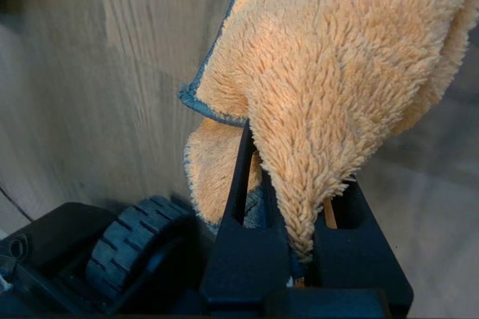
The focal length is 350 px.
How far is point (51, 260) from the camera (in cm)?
38.0
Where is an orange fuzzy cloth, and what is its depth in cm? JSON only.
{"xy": [330, 66], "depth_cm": 8.6}
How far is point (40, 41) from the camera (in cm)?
44.6
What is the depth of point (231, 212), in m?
0.087
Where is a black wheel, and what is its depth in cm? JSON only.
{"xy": [151, 221], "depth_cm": 39.9}
